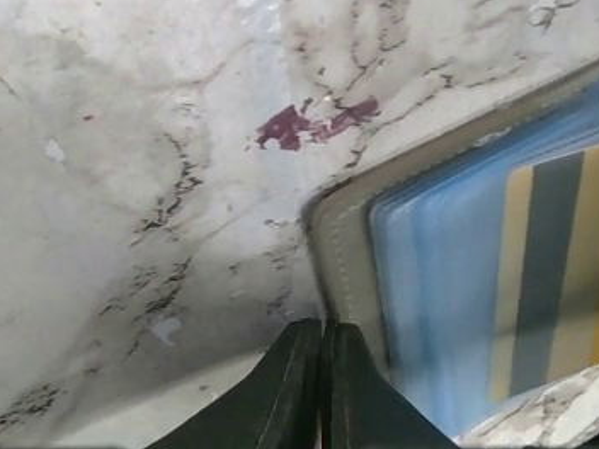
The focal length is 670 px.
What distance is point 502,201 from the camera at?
About 5.6 inches.
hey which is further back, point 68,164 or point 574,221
Point 574,221.
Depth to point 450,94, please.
About 5.4 inches.
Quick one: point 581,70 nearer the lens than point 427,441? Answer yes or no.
No.
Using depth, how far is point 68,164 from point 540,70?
About 4.0 inches.
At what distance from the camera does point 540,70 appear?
About 5.7 inches.
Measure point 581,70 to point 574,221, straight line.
About 1.4 inches.
